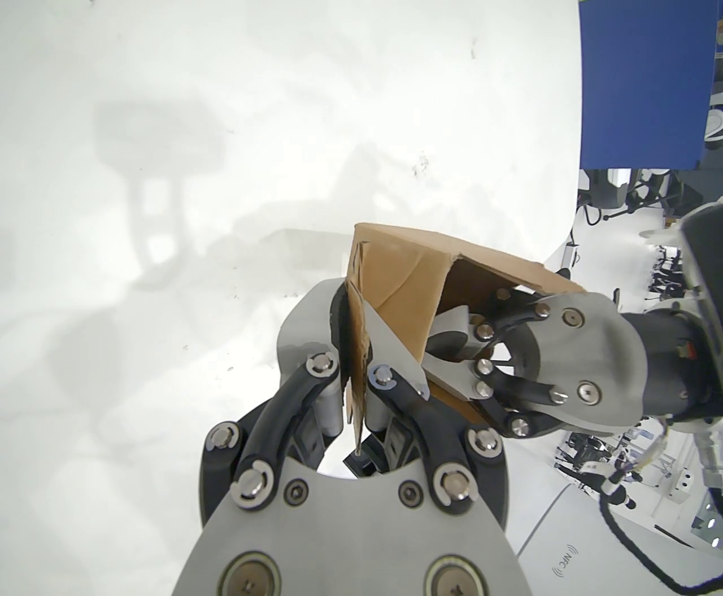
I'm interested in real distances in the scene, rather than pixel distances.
Distance between pixel (162, 420) and pixel (238, 188) please Answer: about 19.3cm
Depth comparison between pixel (162, 420) and pixel (478, 492): which is farther? Answer: pixel (162, 420)
When you look at this photo, can you tell me which of the two, pixel (286, 300) or pixel (291, 144), is positioned farther away from the camera that took it? Answer: pixel (286, 300)
Can you estimate how far pixel (291, 144) is from pixel (218, 113)? Answer: about 5.2cm
Which one is more distant from the lens: pixel (238, 188) or pixel (571, 82)? Answer: pixel (571, 82)
depth from camera for pixel (218, 113) Answer: about 17.1cm
